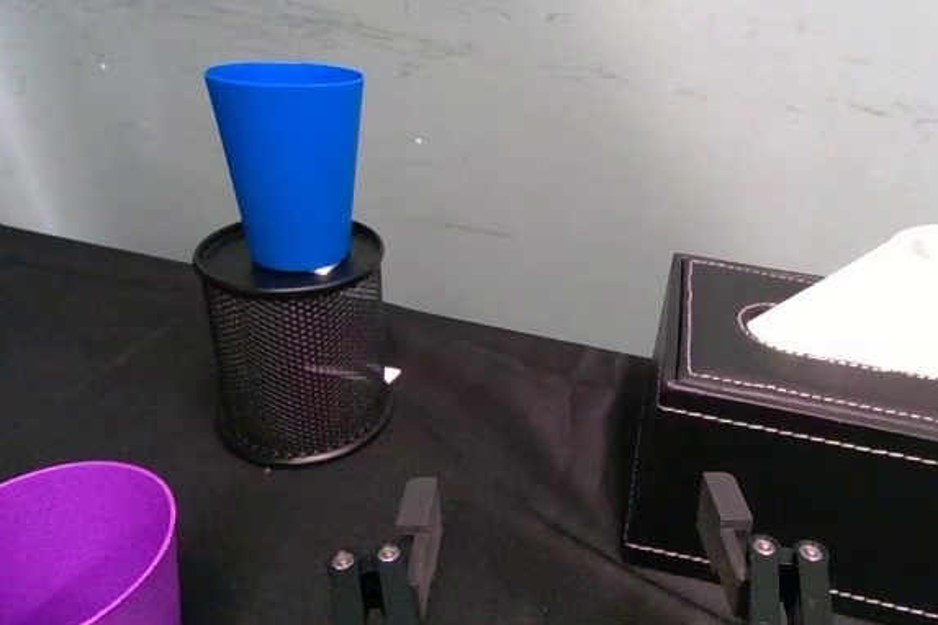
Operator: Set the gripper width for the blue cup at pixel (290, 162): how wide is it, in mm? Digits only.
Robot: 51
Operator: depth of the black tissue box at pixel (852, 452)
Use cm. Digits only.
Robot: 22.2
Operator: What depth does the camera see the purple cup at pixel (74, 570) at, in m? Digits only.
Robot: 0.200
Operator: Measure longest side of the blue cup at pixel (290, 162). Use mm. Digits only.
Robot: 96
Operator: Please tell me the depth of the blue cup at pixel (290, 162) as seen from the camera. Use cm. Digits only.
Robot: 25.6
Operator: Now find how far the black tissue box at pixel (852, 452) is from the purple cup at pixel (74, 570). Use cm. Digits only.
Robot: 25.7
